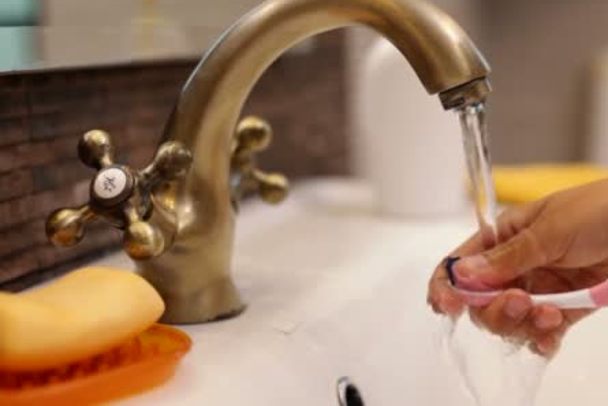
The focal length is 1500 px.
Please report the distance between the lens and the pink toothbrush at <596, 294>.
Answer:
Around 25.2 in
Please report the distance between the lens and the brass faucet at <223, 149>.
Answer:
Around 27.2 in
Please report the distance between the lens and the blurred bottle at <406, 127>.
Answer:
Around 37.5 in
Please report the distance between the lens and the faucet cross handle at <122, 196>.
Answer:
Around 24.6 in
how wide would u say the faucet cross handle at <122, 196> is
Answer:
Around 2.7 in
